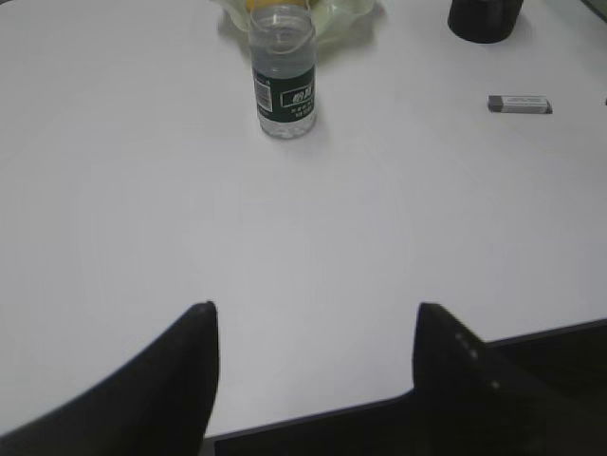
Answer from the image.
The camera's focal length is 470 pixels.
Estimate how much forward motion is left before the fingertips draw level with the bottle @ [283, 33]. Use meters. Approx. 0.315m
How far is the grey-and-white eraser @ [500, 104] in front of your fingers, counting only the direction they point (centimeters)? Approx. 39.4cm
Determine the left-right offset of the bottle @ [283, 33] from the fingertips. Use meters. Left: 0.022m
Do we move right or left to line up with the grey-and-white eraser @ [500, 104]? Right
